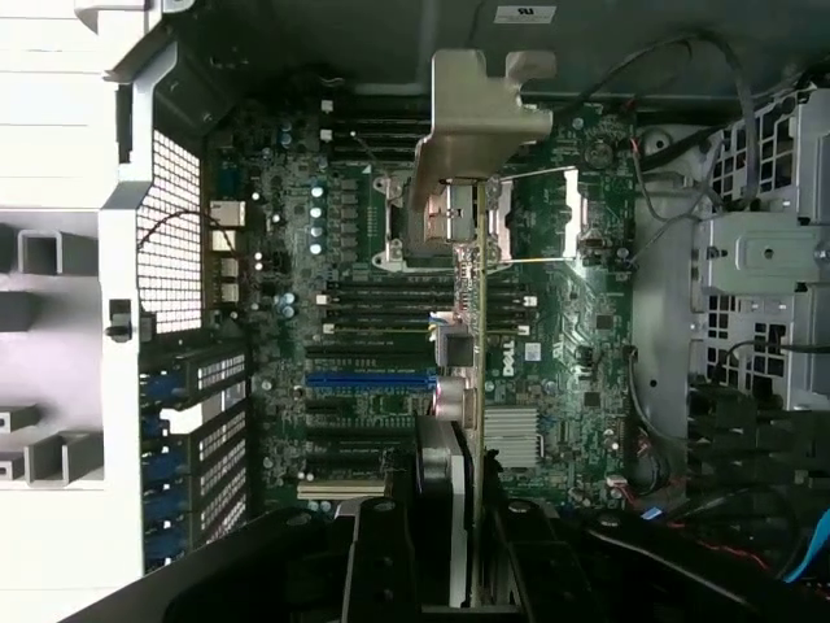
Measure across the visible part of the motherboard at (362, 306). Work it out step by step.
Actual size ≈ 30.4 cm
Endpoints: (214, 306), (630, 306)
Size in the image = 630 - 214 = 416 px
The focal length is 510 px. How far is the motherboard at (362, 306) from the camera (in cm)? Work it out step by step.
Depth = focal length * actual size / size in the image = 510 * 30.4 / 416 = 37.3 cm
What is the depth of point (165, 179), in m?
0.287
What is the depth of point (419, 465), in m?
0.133
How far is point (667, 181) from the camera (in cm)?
39.1
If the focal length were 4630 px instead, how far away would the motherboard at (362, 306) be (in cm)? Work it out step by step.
Depth = focal length * actual size / size in the image = 4630 * 30.4 / 416 = 338.3 cm
